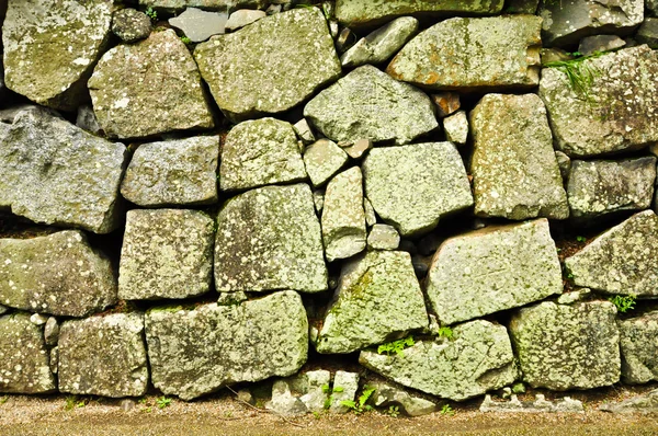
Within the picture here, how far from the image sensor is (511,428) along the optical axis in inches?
144

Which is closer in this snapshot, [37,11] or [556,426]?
[556,426]

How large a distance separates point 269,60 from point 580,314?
344 cm

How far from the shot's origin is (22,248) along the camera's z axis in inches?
170

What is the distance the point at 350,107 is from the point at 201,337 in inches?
93.6

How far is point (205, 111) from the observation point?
438 cm

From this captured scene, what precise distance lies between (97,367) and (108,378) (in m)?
0.14

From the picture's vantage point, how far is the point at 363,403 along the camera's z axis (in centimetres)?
400

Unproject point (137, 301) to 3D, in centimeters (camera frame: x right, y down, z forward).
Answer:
(-172, 75, 434)

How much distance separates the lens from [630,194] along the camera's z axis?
4141 millimetres

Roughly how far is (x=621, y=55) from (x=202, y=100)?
12.2ft

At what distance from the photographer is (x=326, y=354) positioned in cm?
430

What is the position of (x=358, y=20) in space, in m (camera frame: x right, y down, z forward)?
(0.26, -1.76, 4.29)

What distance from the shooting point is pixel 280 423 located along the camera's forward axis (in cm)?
393

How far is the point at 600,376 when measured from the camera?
3975 mm

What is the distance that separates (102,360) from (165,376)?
577mm

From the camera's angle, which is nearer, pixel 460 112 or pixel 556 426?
pixel 556 426

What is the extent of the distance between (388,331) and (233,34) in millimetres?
2980

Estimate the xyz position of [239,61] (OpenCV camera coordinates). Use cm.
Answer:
(-81, -141, 436)

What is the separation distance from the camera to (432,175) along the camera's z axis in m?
4.16
